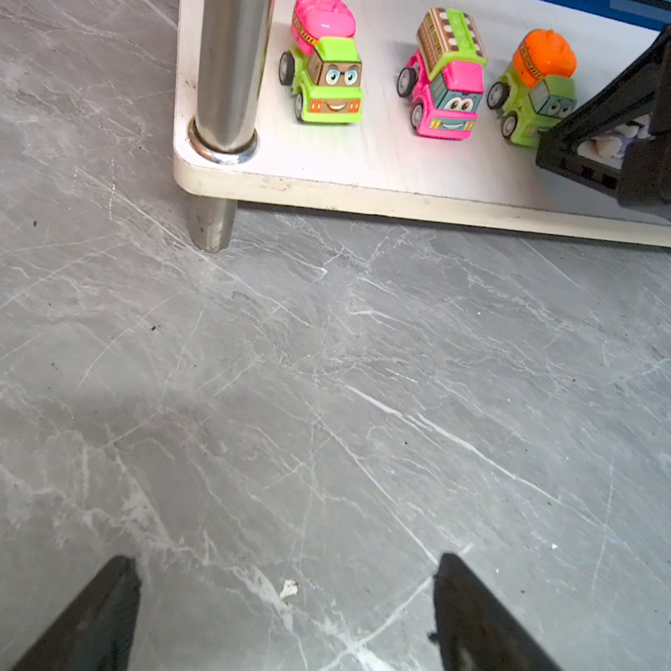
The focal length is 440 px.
To put the pink truck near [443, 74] at the image centre by turning the camera, should the camera turn left or right?
right
Which way must the camera pan, right or left, for the pink truck to leave the frame without ever passing the middle?
left
